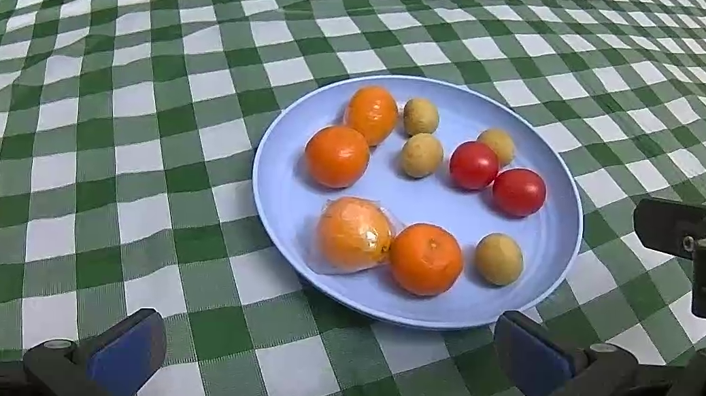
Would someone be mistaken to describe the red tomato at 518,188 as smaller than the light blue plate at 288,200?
no
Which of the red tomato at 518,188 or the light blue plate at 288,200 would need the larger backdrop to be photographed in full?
the light blue plate
